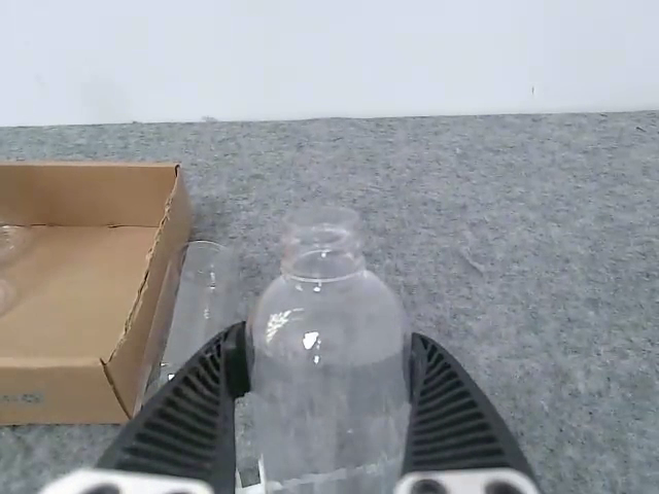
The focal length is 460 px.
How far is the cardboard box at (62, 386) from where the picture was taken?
20.1 cm.
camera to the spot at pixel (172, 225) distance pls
28.7 cm.
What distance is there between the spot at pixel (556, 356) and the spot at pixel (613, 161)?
26.5 cm.
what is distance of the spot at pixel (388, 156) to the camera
43.8 cm.
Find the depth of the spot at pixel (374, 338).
12.1 cm.
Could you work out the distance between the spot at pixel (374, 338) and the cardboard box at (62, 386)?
15.6 cm.
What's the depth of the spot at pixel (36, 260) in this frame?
31.1 cm.
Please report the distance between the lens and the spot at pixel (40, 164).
29.9 cm.
